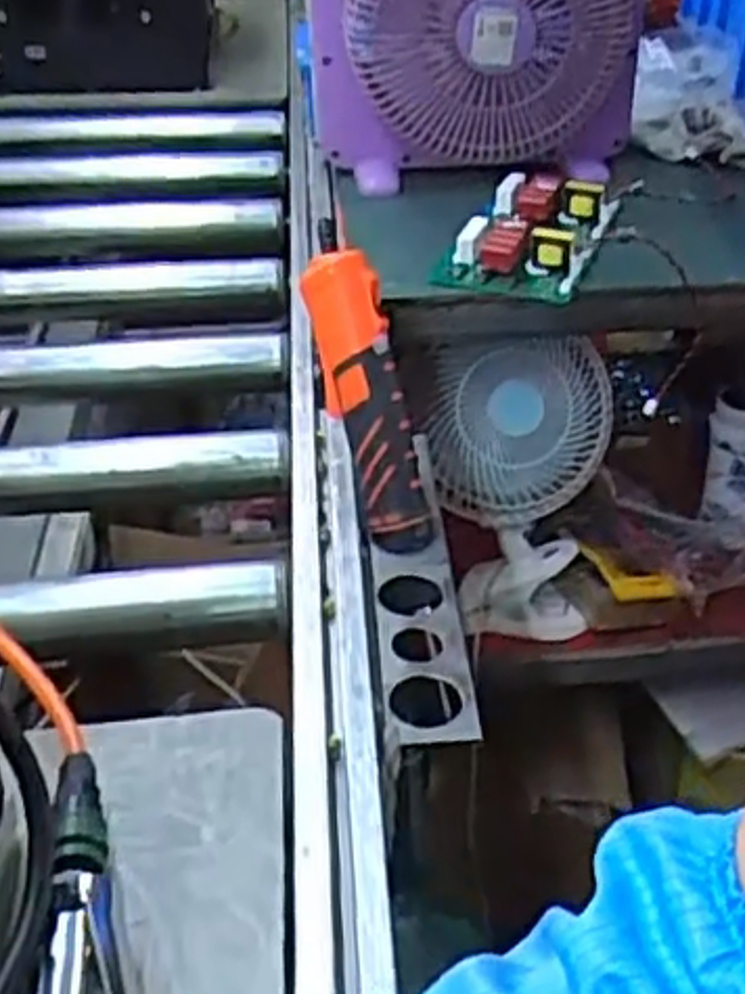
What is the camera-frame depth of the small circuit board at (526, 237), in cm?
101.9
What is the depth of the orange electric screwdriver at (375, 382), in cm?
75.4
